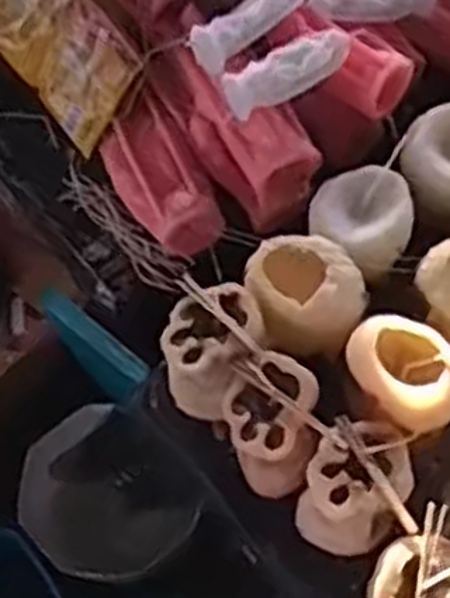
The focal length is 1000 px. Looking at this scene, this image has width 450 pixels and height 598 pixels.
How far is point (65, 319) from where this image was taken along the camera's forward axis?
3.757 ft

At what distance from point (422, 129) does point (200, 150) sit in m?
0.164

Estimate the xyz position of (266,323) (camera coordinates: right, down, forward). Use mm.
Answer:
(28, 17, 664)

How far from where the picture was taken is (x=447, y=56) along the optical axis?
31.62 inches

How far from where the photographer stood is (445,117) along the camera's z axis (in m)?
0.720

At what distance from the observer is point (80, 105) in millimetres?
797

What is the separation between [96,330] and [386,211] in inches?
19.96

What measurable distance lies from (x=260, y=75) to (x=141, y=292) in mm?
180

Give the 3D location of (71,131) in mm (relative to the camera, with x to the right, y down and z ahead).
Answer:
(-119, -129, 807)

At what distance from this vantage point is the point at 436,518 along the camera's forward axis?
0.585 m

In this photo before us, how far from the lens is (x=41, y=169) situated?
2.710 ft

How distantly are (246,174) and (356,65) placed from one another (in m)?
0.112

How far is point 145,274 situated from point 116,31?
0.181 meters

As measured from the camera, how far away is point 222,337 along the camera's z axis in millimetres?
651

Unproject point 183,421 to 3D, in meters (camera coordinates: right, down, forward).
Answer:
(-0.030, 0.090, 0.726)

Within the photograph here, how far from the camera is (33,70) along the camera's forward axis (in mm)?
822

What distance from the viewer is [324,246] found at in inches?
26.70

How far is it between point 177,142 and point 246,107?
69 millimetres
